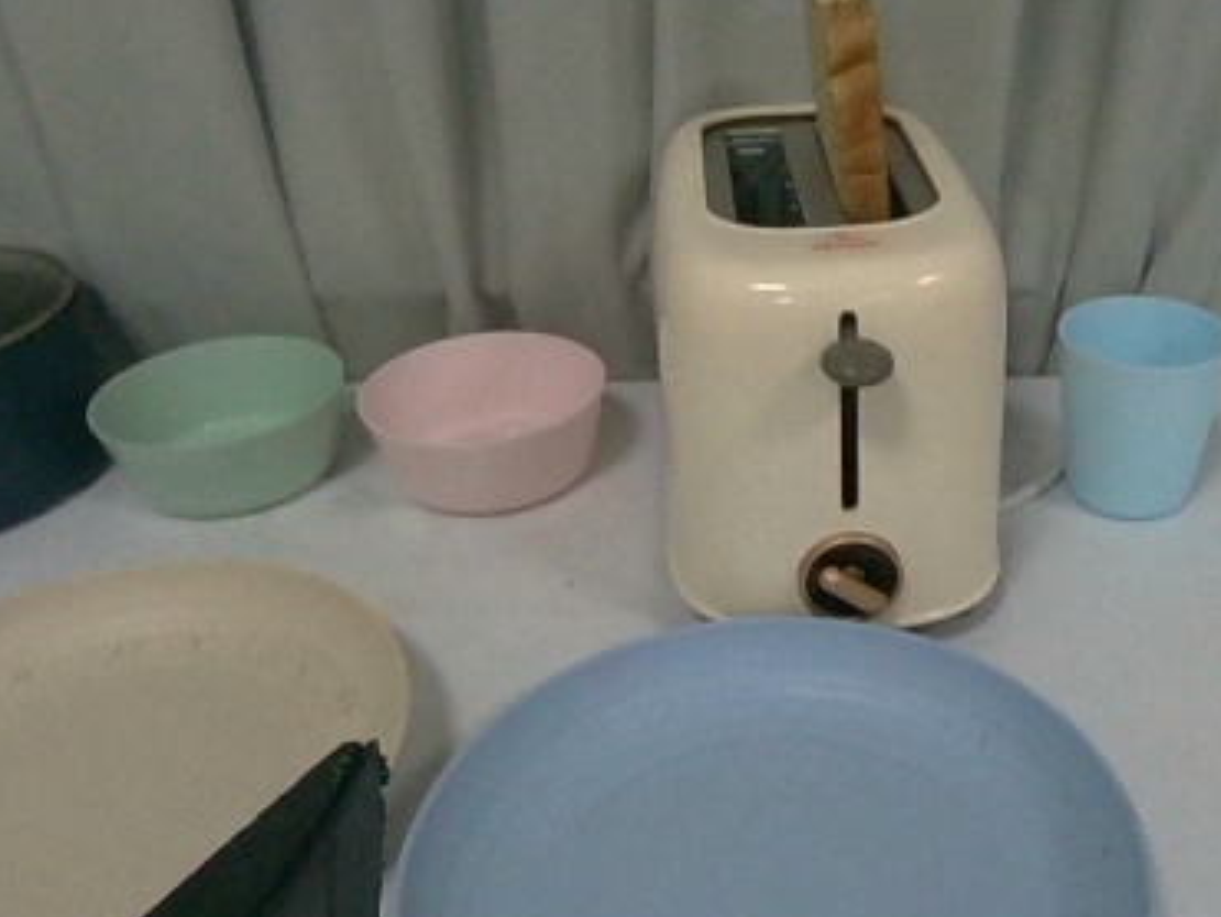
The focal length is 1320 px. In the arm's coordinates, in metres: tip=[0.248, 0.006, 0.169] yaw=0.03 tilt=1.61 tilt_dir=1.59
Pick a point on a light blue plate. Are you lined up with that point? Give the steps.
Light blue plate: at (780, 905)
Spot straight below the gripper: below the picture
Gap right in the picture ≈ -0.008 m
Gap up in the picture ≈ 0.217 m
Picture right, in the arm's axes = (cos(yaw), sin(yaw)) = (cos(0.03), sin(0.03)) = (1.000, 0.030)
Picture up, in the arm's axes = (-sin(yaw), cos(yaw)) = (-0.030, 1.000)
Move = gap right × picture right + gap up × picture up = -0.008 × (1.000, 0.030) + 0.217 × (-0.030, 1.000) = (-0.015, 0.217) m
Goal = tip + move = (0.248, 0.006) + (-0.015, 0.217) = (0.233, 0.223) m
Length of the move = √((-0.015)² + 0.217²) = 0.218 m
Lined up (within 0.02 m)? 0.218 ≥ 0.02, so no
